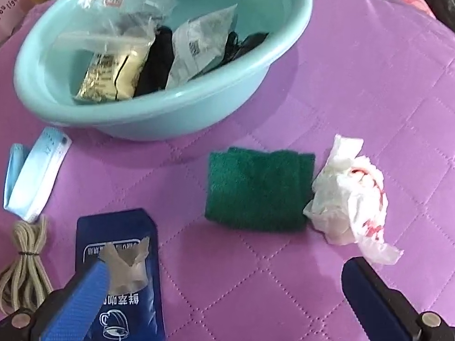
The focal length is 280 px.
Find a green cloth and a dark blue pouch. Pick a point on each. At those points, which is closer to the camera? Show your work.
Green cloth: pixel (254, 189), depth ≈ 21.0 cm
Dark blue pouch: pixel (126, 331), depth ≈ 17.7 cm
Depths: 17.7 < 21.0
Closer to the camera: dark blue pouch
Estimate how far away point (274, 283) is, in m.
0.187
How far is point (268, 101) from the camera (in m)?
0.255
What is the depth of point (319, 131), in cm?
23.4
